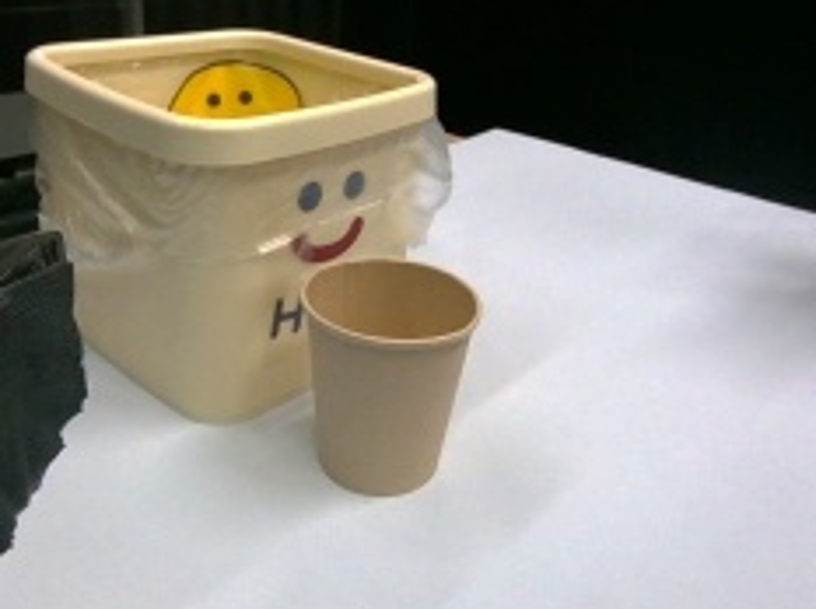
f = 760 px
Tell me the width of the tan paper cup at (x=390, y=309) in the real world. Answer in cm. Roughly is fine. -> 6 centimeters.
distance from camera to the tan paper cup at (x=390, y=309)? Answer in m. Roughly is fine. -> 0.35 meters.
